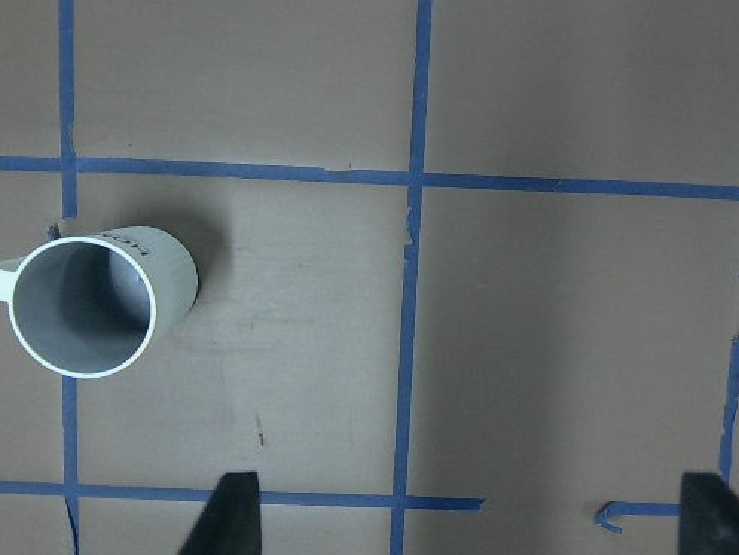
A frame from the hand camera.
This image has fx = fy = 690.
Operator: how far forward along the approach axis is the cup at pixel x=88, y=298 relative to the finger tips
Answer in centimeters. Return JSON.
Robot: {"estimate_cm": 31.6}
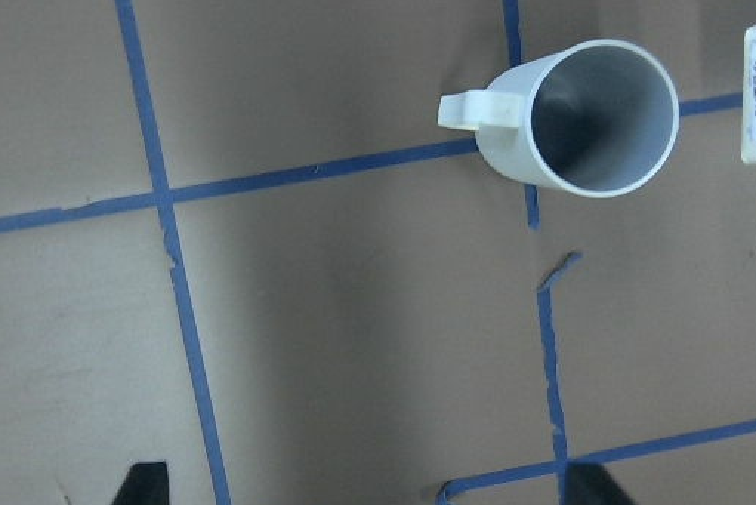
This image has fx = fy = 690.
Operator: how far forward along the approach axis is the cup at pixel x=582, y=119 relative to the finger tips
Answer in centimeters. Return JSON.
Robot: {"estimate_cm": 29.9}
